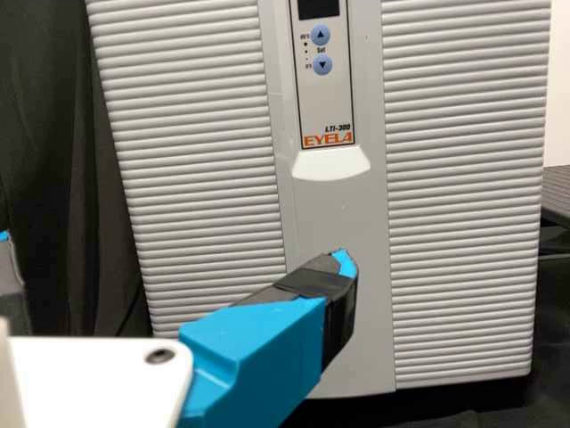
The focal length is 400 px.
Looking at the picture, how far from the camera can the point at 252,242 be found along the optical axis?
321 millimetres

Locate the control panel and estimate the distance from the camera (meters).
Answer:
[324,107], 0.296 meters

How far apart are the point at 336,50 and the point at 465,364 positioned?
10.80 inches

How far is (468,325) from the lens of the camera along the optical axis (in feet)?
1.086

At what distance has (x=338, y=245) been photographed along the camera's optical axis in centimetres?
31.7

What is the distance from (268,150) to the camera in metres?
0.303

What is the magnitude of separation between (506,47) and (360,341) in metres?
0.247

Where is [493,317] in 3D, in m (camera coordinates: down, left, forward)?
(0.087, -0.173, 0.329)

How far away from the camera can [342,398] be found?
352mm

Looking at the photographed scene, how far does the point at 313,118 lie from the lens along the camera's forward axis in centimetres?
29.8

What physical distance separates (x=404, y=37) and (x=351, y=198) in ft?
0.390

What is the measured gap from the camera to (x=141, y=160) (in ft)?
1.013

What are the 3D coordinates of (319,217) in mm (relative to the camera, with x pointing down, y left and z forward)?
(5, -29, 312)

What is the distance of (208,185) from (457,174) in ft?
0.621

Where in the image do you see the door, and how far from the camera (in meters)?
(463, 206), 0.308 meters

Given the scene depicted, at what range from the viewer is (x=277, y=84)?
29.1cm
